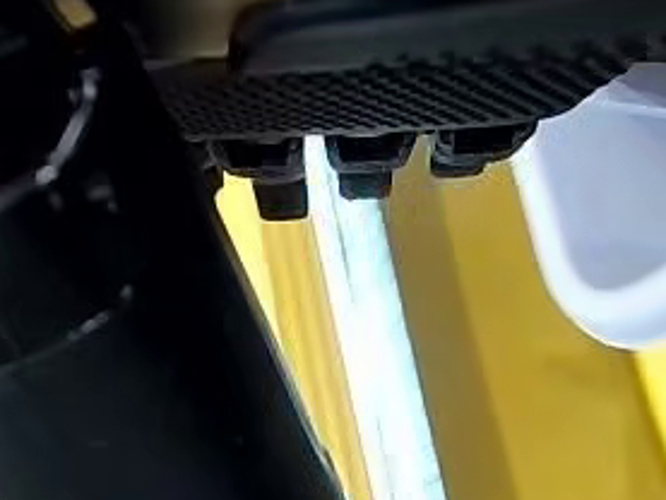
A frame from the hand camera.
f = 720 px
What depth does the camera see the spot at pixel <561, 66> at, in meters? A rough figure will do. About 0.07 m
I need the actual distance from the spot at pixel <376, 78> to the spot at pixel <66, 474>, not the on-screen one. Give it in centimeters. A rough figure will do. About 4 cm
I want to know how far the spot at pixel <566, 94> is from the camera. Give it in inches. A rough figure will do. About 3 in
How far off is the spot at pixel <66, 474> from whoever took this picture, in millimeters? About 55 mm
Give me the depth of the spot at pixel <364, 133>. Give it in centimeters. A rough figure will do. About 9 cm
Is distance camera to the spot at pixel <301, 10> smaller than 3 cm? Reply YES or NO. NO
